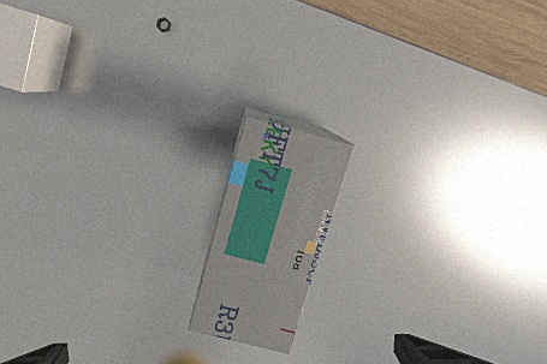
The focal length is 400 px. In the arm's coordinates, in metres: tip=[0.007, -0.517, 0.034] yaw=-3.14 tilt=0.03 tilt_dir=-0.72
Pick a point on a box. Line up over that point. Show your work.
Box: pixel (269, 230)
Going straight down, the gripper lands at: (239, 228)
Error right in the picture ≈ 0.018 m
Error up in the picture ≈ -0.001 m
Picture right, in the arm's axes = (cos(yaw), sin(yaw)) = (cos(-3.14), sin(-3.14)) = (-1.000, -0.002)
Picture up, in the arm's axes = (-sin(yaw), cos(yaw)) = (0.002, -1.000)
Move = error right × picture right + error up × picture up = 0.018 × (-1.000, -0.002) + (-0.001) × (0.002, -1.000) = (-0.018, 0.001) m
Goal = tip + move = (0.007, -0.517) + (-0.018, 0.001) = (-0.011, -0.516) m
Distance to move = √((-0.018)² + 0.001²) = 0.018 m
Lined up before moving (within 0.02 m)? 0.018 < 0.02, so yes
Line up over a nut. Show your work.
Nut: pixel (159, 23)
Going straight down, the gripper lands at: (239, 228)
Error right in the picture ≈ -0.059 m
Error up in the picture ≈ 0.129 m
Picture right, in the arm's axes = (cos(yaw), sin(yaw)) = (cos(-3.14), sin(-3.14)) = (-1.000, -0.002)
Picture up, in the arm's axes = (-sin(yaw), cos(yaw)) = (0.002, -1.000)
Move = error right × picture right + error up × picture up = -0.059 × (-1.000, -0.002) + 0.129 × (0.002, -1.000) = (0.059, -0.129) m
Goal = tip + move = (0.007, -0.517) + (0.059, -0.129) = (0.066, -0.646) m
Distance to move = √(0.059² + (-0.129)²) = 0.142 m
Lined up before moving (within 0.02 m)? 0.142 ≥ 0.02, so no
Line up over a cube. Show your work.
Cube: pixel (7, 46)
Going straight down, the gripper lands at: (239, 228)
Error right in the picture ≈ -0.147 m
Error up in the picture ≈ 0.109 m
Picture right, in the arm's axes = (cos(yaw), sin(yaw)) = (cos(-3.14), sin(-3.14)) = (-1.000, -0.002)
Picture up, in the arm's axes = (-sin(yaw), cos(yaw)) = (0.002, -1.000)
Move = error right × picture right + error up × picture up = -0.147 × (-1.000, -0.002) + 0.109 × (0.002, -1.000) = (0.147, -0.109) m
Goal = tip + move = (0.007, -0.517) + (0.147, -0.109) = (0.154, -0.626) m
Distance to move = √(0.147² + (-0.109)²) = 0.183 m
Lined up before moving (within 0.02 m)? 0.183 ≥ 0.02, so no
